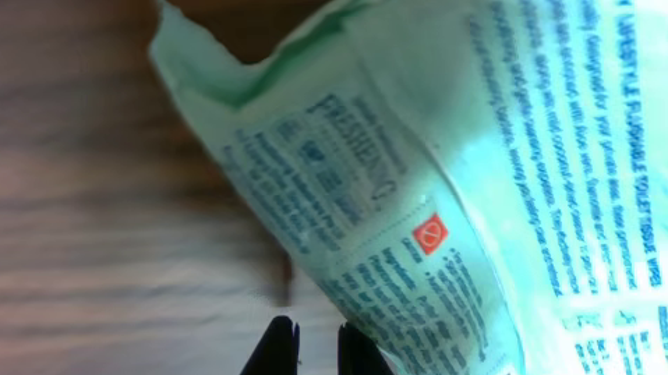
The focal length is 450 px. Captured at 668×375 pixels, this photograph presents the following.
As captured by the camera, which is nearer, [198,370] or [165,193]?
[165,193]

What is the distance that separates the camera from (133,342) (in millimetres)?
106

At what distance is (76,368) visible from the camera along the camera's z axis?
0.353 feet

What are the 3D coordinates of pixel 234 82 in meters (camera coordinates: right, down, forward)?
(-0.017, -0.018, 0.079)

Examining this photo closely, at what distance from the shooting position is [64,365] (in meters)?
0.107

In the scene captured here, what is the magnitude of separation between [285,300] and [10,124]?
66 mm

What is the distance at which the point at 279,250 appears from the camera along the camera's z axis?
101 mm

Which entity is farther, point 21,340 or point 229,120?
point 21,340

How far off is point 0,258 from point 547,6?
11.5 centimetres

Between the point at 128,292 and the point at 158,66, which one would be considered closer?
the point at 158,66

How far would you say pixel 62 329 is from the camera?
0.102m

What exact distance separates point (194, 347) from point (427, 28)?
3.50 inches

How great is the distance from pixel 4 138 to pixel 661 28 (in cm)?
12.1

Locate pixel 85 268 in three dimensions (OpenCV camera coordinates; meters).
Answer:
(-0.053, 0.017, 0.096)

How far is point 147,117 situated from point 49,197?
2.6 centimetres

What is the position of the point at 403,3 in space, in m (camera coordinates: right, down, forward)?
(0.012, -0.031, 0.075)

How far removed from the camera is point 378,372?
0.231 feet

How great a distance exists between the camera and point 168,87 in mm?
82

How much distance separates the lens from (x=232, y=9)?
78mm

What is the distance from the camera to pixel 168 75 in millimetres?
80
